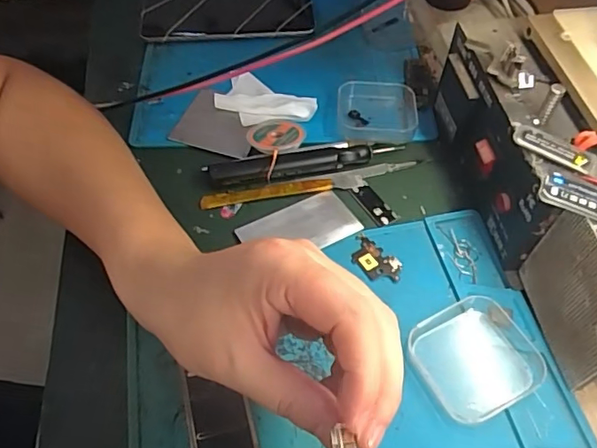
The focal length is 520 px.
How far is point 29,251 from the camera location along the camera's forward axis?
4.142 ft

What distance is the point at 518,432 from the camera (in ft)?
0.943

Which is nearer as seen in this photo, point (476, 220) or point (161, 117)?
point (476, 220)

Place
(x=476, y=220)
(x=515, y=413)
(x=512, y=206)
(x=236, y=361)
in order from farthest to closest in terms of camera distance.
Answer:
(x=476, y=220) > (x=512, y=206) > (x=515, y=413) > (x=236, y=361)

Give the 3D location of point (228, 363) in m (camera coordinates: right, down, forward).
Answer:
(-0.030, 0.060, 0.223)

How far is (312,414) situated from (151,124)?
0.298 metres

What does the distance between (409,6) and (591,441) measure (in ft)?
1.330

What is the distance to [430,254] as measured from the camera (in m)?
0.358

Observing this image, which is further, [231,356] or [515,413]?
[515,413]

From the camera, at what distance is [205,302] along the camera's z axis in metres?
0.227

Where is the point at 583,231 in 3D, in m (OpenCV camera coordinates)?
(0.149, 0.004, 0.273)

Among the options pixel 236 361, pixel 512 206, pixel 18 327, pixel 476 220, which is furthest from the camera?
pixel 18 327

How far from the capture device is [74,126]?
34.0 centimetres

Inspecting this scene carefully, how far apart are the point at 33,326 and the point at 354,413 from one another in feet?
3.653

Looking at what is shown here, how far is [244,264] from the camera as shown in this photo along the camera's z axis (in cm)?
21.9

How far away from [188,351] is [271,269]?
0.059 metres

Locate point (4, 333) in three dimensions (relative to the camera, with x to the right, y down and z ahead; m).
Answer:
(-0.616, 0.229, 1.095)

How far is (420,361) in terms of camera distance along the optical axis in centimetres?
30.9

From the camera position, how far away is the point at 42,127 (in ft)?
1.110

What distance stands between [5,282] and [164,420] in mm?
1073

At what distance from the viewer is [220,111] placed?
437 millimetres

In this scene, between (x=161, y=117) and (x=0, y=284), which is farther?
(x=0, y=284)

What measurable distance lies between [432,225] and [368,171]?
0.067 metres
